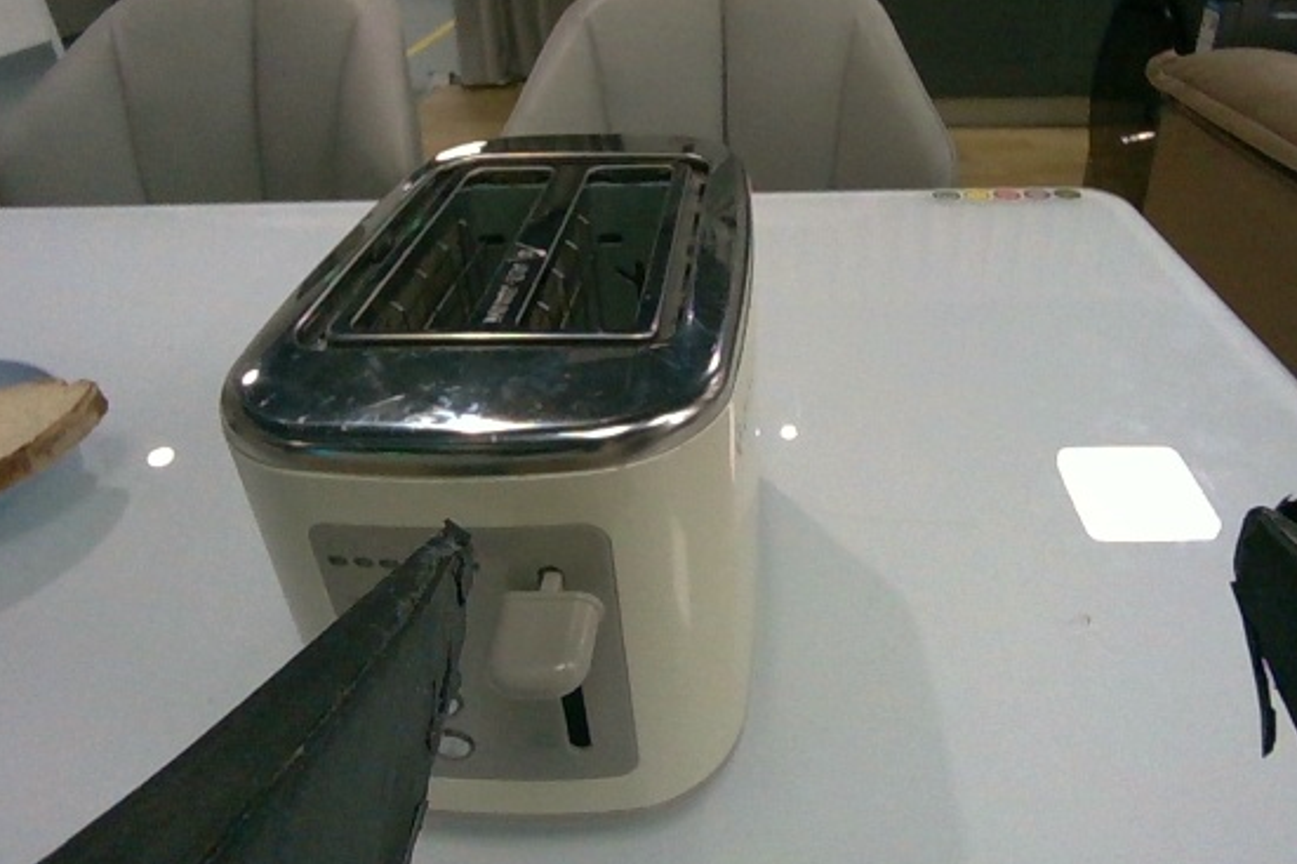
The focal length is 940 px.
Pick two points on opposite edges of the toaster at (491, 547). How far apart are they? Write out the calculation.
Physical size ≈ 27.3 cm
Opposite edges: (481, 143), (498, 814)
Size in the image = √((498 − 481)² + (814 − 143)²) = 671 px
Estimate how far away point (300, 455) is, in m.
0.243
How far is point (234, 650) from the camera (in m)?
0.424
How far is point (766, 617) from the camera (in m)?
0.435
